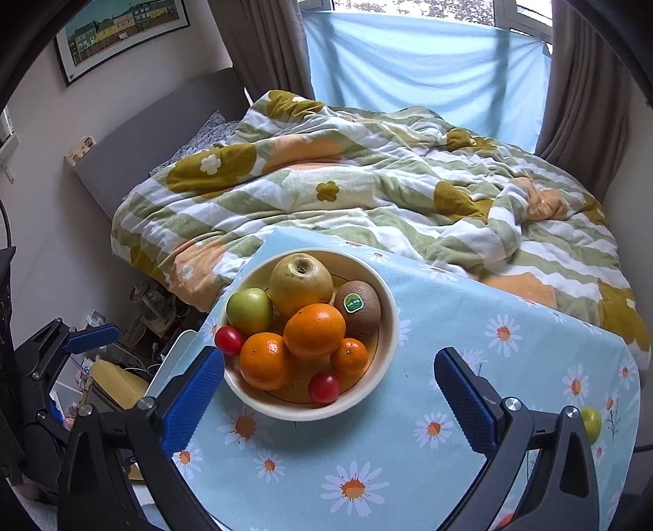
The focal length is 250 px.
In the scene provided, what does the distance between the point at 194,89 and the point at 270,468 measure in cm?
152.8

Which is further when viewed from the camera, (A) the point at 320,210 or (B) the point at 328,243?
(A) the point at 320,210

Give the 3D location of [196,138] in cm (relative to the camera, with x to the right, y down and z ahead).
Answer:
(-64.7, -69.6, 97.6)

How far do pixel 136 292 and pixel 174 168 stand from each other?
655 millimetres

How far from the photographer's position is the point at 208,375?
0.308 ft

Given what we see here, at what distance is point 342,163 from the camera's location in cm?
76.0

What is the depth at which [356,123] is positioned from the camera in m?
0.728

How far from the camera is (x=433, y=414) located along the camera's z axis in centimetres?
21.3

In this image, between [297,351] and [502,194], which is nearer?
[297,351]

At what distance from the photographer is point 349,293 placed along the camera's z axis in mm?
260

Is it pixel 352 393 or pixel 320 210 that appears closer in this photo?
pixel 352 393

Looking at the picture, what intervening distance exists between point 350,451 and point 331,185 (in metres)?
0.638

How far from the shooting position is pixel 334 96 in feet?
4.019

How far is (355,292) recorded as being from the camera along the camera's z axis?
259 mm

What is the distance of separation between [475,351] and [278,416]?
221mm

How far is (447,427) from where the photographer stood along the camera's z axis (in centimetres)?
20.2

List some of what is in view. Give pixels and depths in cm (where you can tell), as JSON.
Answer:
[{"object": "cream bowl", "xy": [390, 327], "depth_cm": 24.3}, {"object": "green apple", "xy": [592, 423]}, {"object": "small mandarin", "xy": [350, 356], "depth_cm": 22.7}, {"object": "flowered quilt", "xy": [367, 184], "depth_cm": 65.2}, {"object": "blue window sheet", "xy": [429, 65]}, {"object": "kiwi", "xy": [358, 307], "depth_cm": 24.8}]

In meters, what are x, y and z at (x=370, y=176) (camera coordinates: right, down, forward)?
(0.122, -0.289, 0.658)
